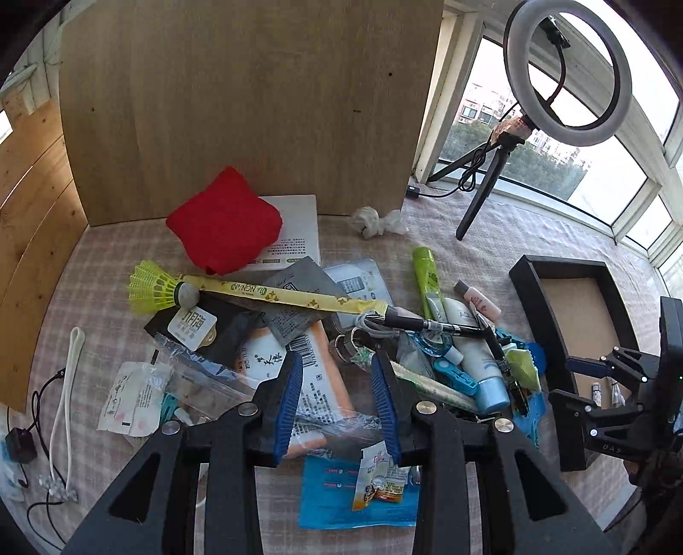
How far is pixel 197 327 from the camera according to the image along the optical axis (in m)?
0.219

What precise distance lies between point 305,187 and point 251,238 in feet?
0.404

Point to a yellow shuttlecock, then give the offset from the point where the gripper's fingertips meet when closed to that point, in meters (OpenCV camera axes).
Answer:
[152, 288], offset (-0.187, -0.036, 0.087)

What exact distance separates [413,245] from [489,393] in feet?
0.723

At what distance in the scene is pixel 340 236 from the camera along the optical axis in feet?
1.120

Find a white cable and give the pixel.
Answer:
(614,391)

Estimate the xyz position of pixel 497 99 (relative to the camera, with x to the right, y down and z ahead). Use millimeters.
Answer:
(297, -353, 323)

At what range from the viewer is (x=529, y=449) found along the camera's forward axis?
49 millimetres

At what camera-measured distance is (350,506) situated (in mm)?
154

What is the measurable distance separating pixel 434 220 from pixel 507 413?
29.9 cm

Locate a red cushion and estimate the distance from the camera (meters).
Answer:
[224,220], 0.242 meters

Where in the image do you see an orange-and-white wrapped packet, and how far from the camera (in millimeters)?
[318, 384], 194 millimeters

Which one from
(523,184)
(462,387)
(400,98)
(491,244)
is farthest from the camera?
(523,184)

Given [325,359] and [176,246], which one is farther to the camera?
[176,246]

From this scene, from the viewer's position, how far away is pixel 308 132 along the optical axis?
0.271 metres

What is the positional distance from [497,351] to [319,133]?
1.022ft

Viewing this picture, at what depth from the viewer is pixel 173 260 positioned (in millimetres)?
294

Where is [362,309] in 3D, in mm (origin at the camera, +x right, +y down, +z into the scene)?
(19, 15, 198)

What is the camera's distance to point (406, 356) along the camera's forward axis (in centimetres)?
23.4

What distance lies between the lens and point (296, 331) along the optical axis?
211 millimetres

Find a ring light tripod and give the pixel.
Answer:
(483, 192)

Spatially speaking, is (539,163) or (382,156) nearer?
(382,156)

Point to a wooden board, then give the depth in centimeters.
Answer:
(248, 103), 23.5 centimeters
